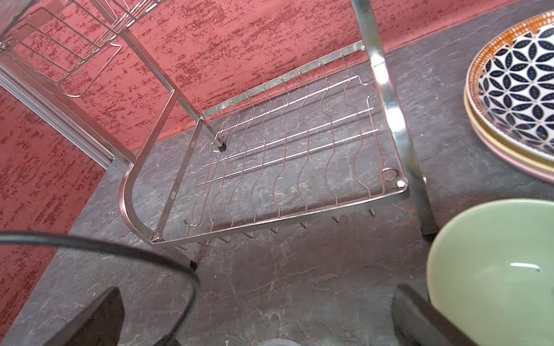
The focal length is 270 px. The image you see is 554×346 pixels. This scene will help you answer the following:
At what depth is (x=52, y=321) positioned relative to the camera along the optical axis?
0.487 m

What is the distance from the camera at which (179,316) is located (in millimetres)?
373

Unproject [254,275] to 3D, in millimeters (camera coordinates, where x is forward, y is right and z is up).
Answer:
(357, -31, -119)

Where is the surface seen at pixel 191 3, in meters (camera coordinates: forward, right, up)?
(0.470, -0.158, 0.293)

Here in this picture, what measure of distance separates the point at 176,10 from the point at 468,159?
508 mm

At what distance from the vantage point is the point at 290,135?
1.582ft

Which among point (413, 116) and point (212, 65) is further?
point (212, 65)

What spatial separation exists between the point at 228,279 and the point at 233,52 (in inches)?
15.79

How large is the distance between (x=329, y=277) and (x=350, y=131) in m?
0.202

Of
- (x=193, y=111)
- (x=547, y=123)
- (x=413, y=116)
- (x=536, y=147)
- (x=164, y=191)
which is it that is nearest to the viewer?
(x=536, y=147)

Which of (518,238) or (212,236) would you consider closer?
(518,238)

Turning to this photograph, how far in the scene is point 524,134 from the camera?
0.911ft

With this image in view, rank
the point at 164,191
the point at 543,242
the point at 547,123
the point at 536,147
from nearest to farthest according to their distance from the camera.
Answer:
the point at 543,242 < the point at 536,147 < the point at 547,123 < the point at 164,191

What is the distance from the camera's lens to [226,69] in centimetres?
57.4

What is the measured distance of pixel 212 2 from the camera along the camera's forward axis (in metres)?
0.467

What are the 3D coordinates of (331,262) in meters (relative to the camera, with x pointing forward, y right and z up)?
(0.324, 0.058, -0.092)

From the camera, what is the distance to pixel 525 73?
0.315 m

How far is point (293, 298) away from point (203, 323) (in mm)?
122

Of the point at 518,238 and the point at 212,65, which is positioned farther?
the point at 212,65

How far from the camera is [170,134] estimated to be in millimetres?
747

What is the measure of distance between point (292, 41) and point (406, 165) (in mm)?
381

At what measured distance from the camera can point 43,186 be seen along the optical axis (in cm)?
67.8

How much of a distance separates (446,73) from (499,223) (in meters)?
0.265
